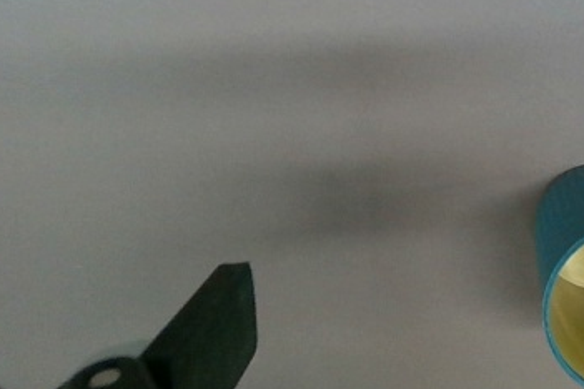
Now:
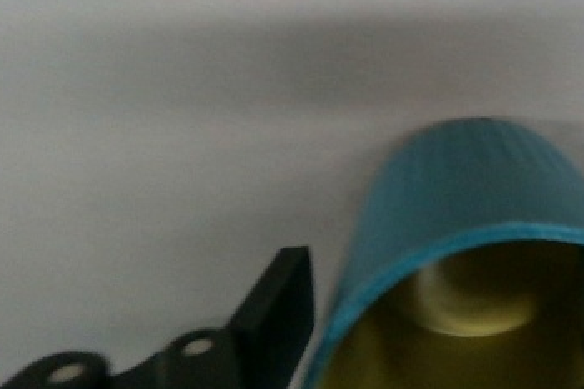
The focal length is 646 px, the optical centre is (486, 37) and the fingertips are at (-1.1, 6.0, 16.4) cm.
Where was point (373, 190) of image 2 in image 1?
[545, 207]
